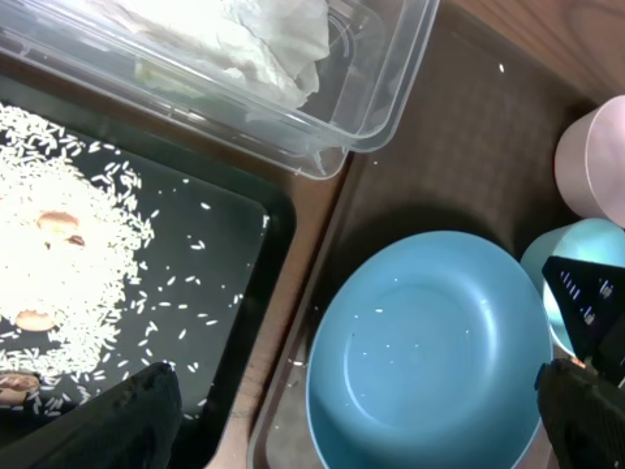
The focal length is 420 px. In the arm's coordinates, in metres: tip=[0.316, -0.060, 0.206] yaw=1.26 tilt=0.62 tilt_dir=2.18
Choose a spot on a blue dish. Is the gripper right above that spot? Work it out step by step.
Blue dish: pixel (432, 349)
Where the gripper would land: (232, 289)
Offset right in the picture ≈ 0.157 m
Offset up in the picture ≈ -0.053 m
Picture right, in the arm's axes = (cos(yaw), sin(yaw)) = (cos(1.26), sin(1.26)) = (0.306, 0.952)
Picture up, in the arm's axes = (-sin(yaw), cos(yaw)) = (-0.952, 0.306)
Move = offset right × picture right + offset up × picture up = 0.157 × (0.306, 0.952) + (-0.053) × (-0.952, 0.306) = (0.098, 0.133) m
Goal = tip + move = (0.316, -0.060) + (0.098, 0.133) = (0.414, 0.073) m
Distance to move = √(0.098² + 0.133²) = 0.165 m
Lined up (within 0.02 m)? 0.165 ≥ 0.02, so no
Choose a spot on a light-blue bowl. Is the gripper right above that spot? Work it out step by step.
Light-blue bowl: pixel (591, 240)
Where the gripper would land: (232, 289)
Offset right in the picture ≈ 0.298 m
Offset up in the picture ≈ 0.038 m
Picture right, in the arm's axes = (cos(yaw), sin(yaw)) = (cos(1.26), sin(1.26)) = (0.306, 0.952)
Picture up, in the arm's axes = (-sin(yaw), cos(yaw)) = (-0.952, 0.306)
Move = offset right × picture right + offset up × picture up = 0.298 × (0.306, 0.952) + 0.038 × (-0.952, 0.306) = (0.055, 0.295) m
Goal = tip + move = (0.316, -0.060) + (0.055, 0.295) = (0.371, 0.235) m
Distance to move = √(0.055² + 0.295²) = 0.300 m
Lined up (within 0.02 m)? 0.300 ≥ 0.02, so no
